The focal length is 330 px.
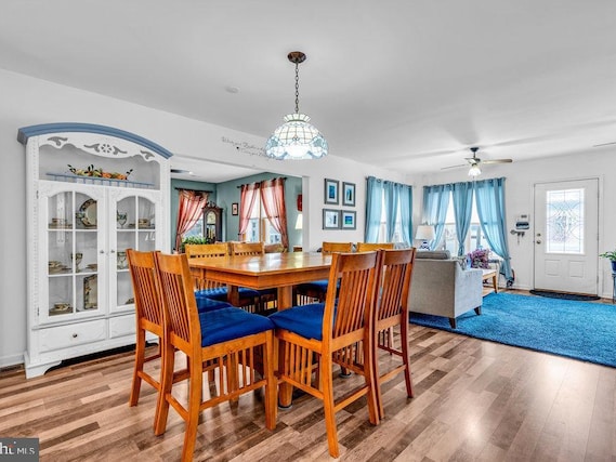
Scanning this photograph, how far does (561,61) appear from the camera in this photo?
2.50m

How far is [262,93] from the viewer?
3.07 m

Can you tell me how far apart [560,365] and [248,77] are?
3431 millimetres

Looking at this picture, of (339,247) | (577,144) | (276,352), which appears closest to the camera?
(276,352)

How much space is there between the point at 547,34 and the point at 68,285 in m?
3.98

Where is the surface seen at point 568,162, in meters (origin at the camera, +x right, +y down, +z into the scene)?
(4.48, -1.17, 5.69)

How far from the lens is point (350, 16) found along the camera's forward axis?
1991mm

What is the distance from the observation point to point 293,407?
6.61 ft

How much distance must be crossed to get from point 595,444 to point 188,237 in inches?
305

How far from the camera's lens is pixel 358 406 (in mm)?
2037

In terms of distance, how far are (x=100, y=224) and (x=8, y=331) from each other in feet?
3.46

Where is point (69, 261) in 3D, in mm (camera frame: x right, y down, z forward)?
(-1968, 250, 2774)

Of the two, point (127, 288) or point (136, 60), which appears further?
point (127, 288)

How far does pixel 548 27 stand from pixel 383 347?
7.55ft

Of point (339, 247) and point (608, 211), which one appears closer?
point (339, 247)

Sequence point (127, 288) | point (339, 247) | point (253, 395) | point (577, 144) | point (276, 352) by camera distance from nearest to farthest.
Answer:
point (276, 352), point (253, 395), point (127, 288), point (339, 247), point (577, 144)

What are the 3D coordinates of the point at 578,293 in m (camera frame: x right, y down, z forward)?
(4.55, 1.05, 5.57)

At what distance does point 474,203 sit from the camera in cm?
676

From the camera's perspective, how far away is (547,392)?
2202mm

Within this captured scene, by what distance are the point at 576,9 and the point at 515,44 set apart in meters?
0.40

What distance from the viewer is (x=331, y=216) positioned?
551 centimetres

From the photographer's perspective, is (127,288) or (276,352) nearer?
(276,352)

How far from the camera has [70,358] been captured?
2.72 m
